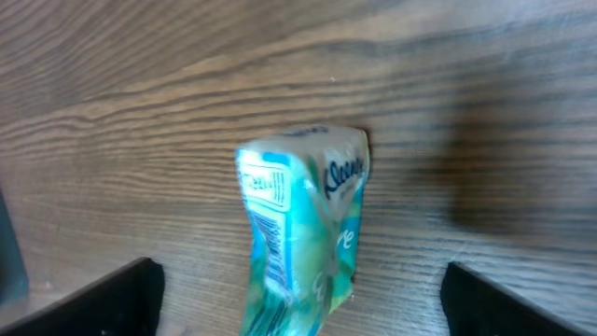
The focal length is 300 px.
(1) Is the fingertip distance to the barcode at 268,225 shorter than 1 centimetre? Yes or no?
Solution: no
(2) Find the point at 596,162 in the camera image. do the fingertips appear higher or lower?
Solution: lower
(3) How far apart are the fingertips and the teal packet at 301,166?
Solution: 0.038 metres
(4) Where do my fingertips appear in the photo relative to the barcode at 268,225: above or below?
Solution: below
